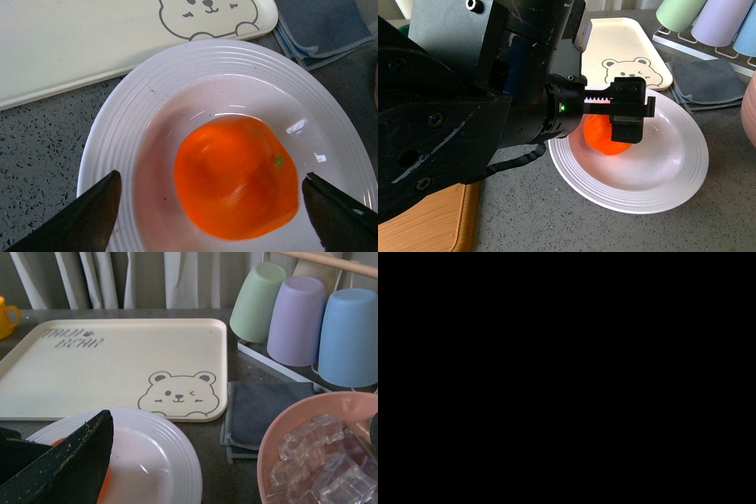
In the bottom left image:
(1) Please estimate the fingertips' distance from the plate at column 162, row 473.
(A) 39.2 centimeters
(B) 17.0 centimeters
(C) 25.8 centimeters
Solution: C
